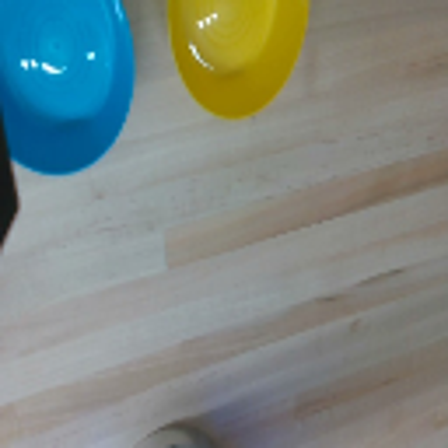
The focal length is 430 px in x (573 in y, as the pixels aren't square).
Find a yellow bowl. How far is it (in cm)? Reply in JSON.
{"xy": [236, 54], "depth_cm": 39.6}
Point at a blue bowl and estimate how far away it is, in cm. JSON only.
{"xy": [61, 78], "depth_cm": 36.4}
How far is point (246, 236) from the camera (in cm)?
46.9
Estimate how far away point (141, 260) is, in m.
0.444
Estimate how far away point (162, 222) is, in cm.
43.5
